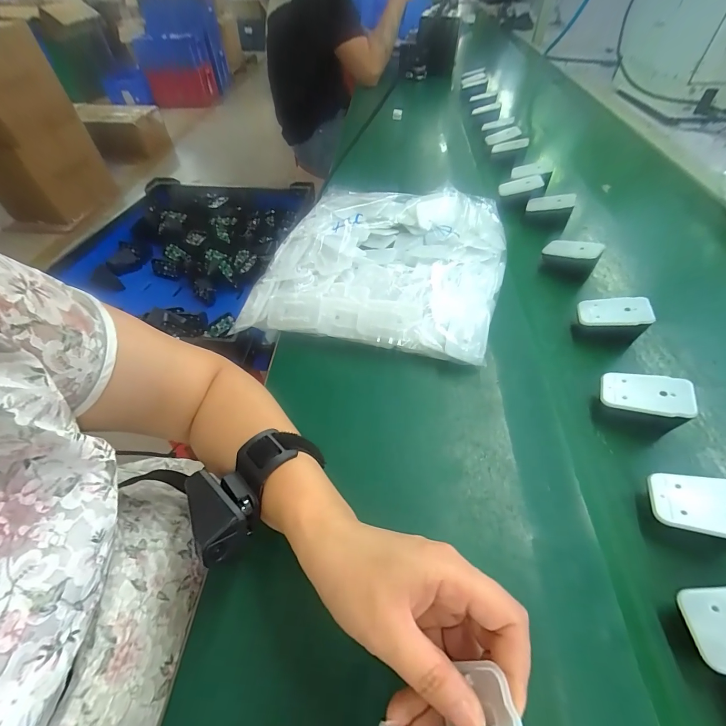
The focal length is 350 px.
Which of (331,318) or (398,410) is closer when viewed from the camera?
(398,410)

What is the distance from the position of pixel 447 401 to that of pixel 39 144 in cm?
203.5

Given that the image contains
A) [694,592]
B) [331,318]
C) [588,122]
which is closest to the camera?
[694,592]

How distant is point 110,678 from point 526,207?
0.691m

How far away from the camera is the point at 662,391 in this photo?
30.9 cm

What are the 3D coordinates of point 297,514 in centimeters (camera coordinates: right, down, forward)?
(-3.9, 9.0, 20.7)

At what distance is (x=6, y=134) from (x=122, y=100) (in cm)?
89.3

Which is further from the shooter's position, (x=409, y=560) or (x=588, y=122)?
(x=588, y=122)

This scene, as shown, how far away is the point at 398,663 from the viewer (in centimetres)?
16.2

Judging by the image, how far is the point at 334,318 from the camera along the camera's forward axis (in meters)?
0.396

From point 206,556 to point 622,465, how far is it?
344 mm

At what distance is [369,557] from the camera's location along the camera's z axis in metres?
0.177

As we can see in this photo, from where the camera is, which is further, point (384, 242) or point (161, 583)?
point (384, 242)

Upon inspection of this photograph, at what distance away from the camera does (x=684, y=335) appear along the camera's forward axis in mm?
597

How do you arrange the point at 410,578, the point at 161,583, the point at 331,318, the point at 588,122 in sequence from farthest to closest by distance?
the point at 588,122
the point at 331,318
the point at 161,583
the point at 410,578

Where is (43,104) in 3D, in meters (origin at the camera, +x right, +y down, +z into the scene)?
(-1.274, -1.032, 1.390)

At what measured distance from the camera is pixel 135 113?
6.297 ft

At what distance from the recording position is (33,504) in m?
0.183

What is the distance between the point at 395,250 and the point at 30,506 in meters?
0.448

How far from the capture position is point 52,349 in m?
0.192

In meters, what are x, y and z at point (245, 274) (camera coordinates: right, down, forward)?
(-0.250, -0.188, 0.744)

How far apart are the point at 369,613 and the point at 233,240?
0.804 meters

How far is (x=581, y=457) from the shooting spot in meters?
0.313
